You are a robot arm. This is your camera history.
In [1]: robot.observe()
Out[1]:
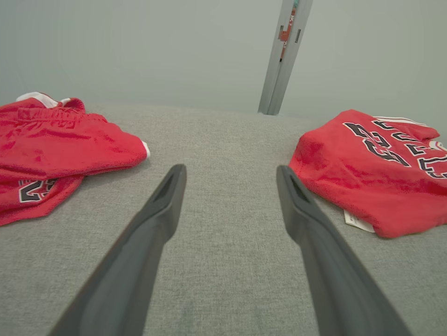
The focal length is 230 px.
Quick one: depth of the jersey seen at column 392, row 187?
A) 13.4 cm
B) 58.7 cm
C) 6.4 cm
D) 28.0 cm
D
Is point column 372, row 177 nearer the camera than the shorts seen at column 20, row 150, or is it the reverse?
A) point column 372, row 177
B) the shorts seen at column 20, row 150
B
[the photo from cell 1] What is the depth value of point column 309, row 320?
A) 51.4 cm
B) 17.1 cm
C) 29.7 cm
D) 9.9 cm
B
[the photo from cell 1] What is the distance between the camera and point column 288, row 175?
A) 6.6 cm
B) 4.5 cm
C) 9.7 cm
C
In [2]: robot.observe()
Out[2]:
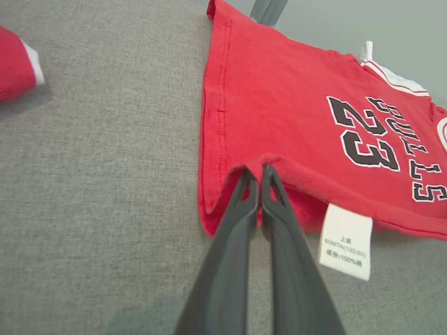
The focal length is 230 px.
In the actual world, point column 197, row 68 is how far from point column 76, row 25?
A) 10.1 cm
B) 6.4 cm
A
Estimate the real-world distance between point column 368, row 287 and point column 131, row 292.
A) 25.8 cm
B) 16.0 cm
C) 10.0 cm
B
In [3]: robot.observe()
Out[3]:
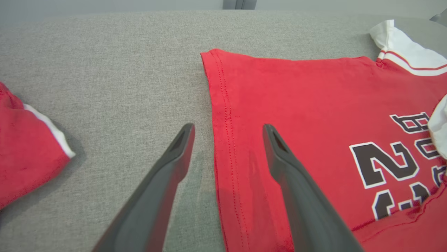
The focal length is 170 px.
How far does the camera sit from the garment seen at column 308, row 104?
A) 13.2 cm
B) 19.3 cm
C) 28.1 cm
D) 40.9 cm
B
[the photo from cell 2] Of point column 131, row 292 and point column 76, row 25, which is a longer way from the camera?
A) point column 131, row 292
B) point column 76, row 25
B
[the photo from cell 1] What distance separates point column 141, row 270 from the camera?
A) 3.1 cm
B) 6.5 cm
B
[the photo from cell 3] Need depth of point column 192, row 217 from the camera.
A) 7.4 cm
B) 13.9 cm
B
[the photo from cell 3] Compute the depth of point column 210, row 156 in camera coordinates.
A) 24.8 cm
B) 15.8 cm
B
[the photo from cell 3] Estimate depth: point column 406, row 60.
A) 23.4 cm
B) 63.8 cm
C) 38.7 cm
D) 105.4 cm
A
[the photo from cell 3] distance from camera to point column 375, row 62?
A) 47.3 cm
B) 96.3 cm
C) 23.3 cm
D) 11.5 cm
C
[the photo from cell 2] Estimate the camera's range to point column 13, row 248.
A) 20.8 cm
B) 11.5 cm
B
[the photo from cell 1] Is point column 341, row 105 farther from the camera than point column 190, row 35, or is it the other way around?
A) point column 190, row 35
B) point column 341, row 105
B
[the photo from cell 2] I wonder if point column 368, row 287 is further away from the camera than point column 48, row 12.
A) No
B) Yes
A
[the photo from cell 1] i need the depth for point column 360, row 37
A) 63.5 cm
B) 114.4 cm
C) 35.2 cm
A
